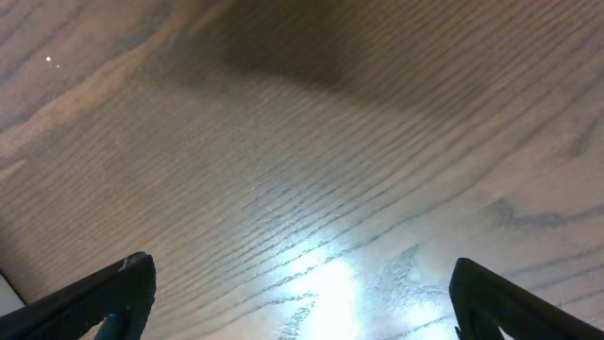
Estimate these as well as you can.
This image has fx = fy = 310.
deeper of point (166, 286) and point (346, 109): point (166, 286)
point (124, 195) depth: 20 centimetres
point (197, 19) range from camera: 18 centimetres
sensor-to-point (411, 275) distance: 20 centimetres
